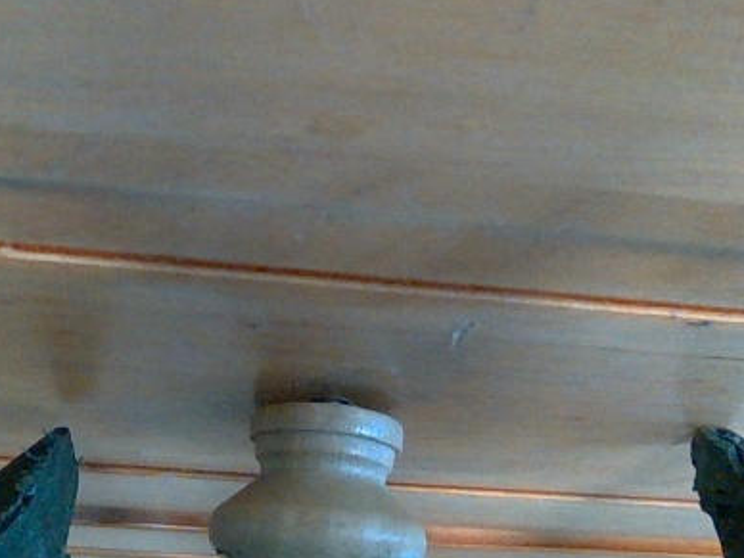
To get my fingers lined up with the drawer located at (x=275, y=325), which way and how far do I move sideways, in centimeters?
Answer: Should be 1.2 cm to the left.
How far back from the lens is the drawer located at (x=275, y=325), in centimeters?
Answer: I'd say 7.5 cm.
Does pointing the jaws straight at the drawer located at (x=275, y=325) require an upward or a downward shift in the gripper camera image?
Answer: Camera frame says up.
